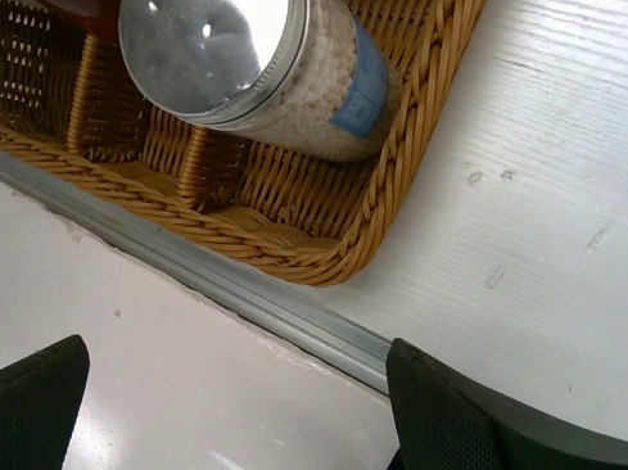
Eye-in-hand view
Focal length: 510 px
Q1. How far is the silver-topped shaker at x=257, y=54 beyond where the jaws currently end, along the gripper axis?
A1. Around 0.050 metres.

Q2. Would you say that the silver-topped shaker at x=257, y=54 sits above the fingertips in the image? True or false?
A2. True.

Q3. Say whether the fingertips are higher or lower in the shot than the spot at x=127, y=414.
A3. Higher.

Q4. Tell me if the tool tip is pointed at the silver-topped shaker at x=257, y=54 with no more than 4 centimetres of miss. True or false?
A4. False.

